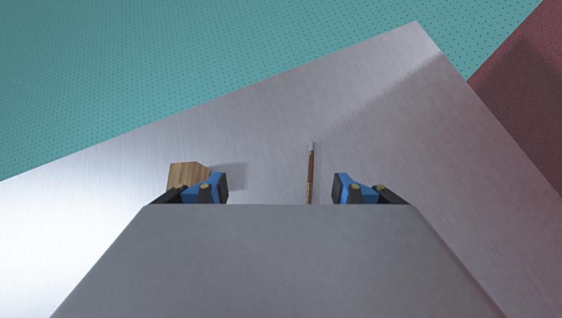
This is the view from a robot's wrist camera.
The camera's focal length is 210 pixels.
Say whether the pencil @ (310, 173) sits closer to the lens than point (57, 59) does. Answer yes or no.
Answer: Yes
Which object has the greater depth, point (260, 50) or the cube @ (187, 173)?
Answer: point (260, 50)
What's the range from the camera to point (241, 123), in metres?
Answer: Roughly 0.314 m.
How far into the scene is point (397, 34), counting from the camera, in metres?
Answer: Roughly 0.314 m from the viewpoint.
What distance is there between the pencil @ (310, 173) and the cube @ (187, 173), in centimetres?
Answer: I'd say 15.5 cm.
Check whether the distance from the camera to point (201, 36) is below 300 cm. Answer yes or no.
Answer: Yes
